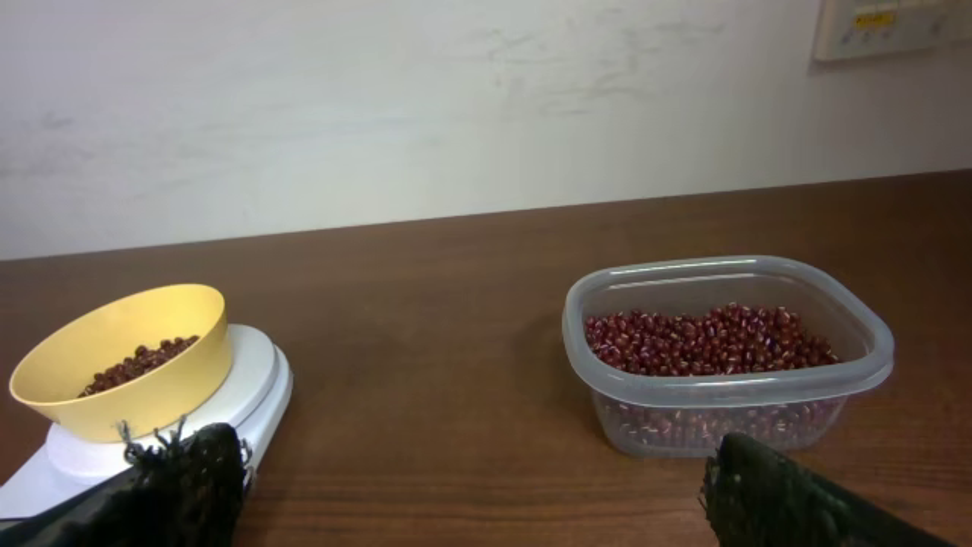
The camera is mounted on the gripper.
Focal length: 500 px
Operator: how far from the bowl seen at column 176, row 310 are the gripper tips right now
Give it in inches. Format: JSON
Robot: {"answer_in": 13.8}
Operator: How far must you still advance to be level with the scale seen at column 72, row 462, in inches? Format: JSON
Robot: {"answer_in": 5.6}
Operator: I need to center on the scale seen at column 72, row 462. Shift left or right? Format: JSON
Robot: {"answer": "left"}
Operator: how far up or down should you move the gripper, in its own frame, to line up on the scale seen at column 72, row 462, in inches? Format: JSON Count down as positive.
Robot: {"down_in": 5.9}
